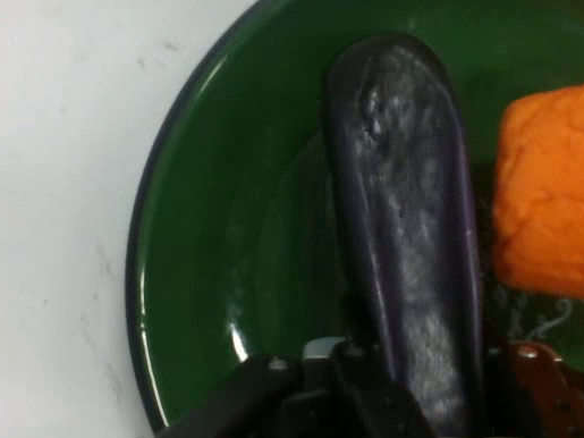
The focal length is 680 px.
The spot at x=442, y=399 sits 143 millimeters from the camera.
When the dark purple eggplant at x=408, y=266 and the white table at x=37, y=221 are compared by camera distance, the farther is the white table.
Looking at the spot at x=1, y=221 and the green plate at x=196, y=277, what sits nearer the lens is the green plate at x=196, y=277.
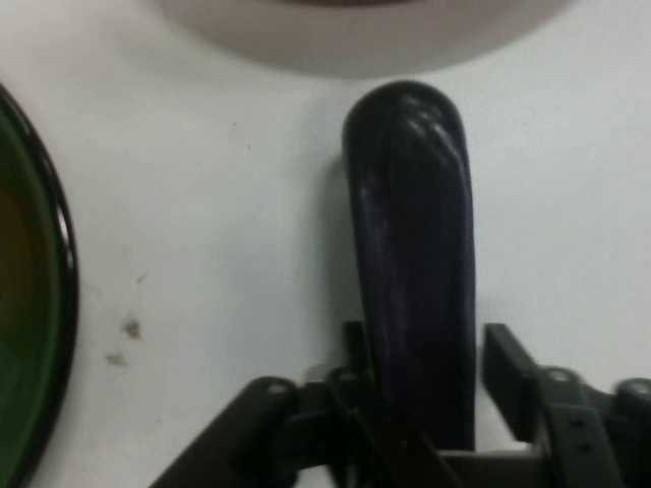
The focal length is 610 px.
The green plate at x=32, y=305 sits 214 millimeters from the camera.
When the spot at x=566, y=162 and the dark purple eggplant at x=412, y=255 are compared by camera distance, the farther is the spot at x=566, y=162.
